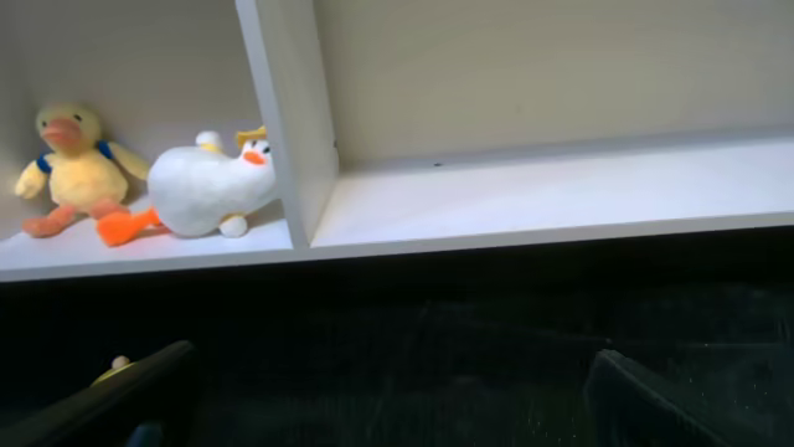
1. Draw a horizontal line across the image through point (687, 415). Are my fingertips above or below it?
In the image, the fingertips are above point (687, 415).
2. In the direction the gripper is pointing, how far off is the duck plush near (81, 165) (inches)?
The duck plush near (81, 165) is 11.9 inches ahead.
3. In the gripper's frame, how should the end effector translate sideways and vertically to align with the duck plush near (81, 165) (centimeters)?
Shift 31.7 centimeters left and 6.2 centimeters down.
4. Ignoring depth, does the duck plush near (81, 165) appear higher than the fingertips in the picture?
Yes.
